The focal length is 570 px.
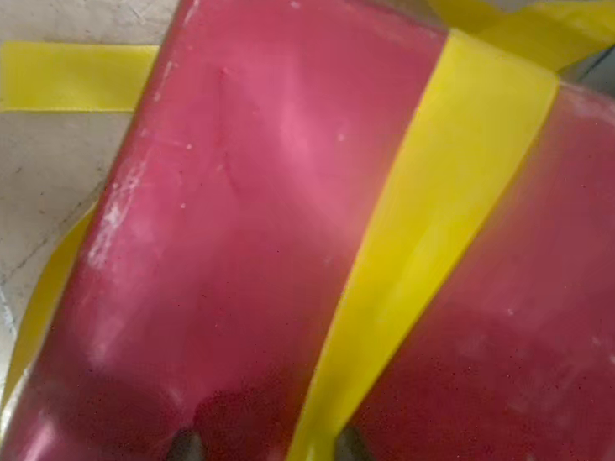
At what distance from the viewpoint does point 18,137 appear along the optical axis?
0.154 meters

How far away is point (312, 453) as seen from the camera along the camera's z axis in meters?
0.084

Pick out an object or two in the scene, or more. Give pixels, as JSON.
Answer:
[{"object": "yellow ribbon", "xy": [445, 177]}]

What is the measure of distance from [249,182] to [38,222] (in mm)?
101

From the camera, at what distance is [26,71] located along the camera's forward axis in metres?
0.153

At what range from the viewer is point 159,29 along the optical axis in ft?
0.509

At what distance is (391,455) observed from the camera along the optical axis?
0.279 feet

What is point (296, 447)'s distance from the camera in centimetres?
8.3

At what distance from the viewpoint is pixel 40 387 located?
84 millimetres

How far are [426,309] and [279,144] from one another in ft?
0.098

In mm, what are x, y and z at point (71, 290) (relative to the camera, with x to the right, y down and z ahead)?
(-36, 8, 85)

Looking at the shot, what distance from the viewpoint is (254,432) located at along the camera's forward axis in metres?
0.083

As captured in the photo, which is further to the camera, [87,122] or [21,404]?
[87,122]

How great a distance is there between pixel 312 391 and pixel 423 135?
0.037 m

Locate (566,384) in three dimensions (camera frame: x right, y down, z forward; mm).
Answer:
(36, 19, 87)

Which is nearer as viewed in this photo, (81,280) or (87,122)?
(81,280)
